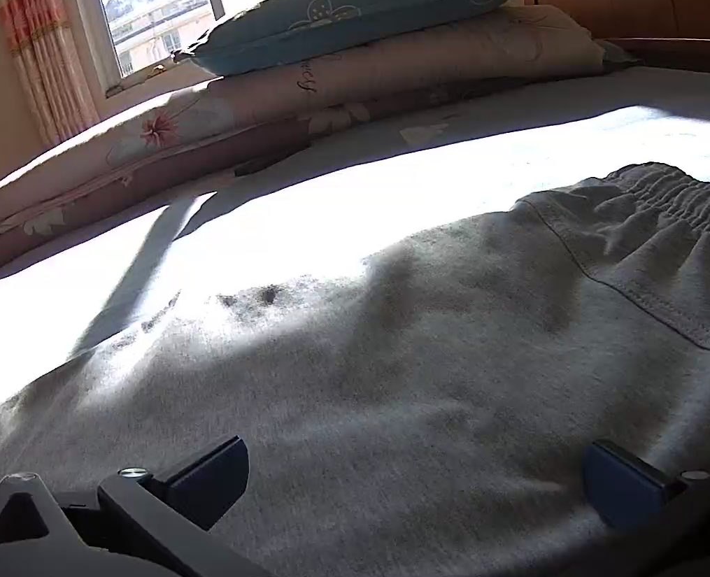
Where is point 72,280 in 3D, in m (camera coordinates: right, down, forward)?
(-0.373, -0.016, 0.614)

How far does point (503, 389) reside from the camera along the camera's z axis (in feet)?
0.57

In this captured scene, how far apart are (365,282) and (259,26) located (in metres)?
0.84

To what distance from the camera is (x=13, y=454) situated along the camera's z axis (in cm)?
25.6

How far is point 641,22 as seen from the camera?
0.85 m

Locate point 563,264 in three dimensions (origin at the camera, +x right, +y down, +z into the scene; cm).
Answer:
(9.3, -1.1, 22.1)

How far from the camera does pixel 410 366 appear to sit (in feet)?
0.68

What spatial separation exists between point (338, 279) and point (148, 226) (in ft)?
1.75

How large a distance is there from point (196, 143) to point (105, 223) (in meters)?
0.24

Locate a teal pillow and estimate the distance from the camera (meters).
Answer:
[366, 3], 0.885 meters

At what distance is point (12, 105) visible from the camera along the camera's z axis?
89.99 inches

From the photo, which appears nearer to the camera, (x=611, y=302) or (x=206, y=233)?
(x=611, y=302)

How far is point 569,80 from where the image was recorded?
87.1cm

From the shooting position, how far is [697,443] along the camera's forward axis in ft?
0.38

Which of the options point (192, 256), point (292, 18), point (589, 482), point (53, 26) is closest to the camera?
point (589, 482)

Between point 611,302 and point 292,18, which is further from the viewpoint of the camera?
point 292,18

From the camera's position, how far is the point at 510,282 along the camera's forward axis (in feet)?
0.74

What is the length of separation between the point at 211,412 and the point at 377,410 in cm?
8.2
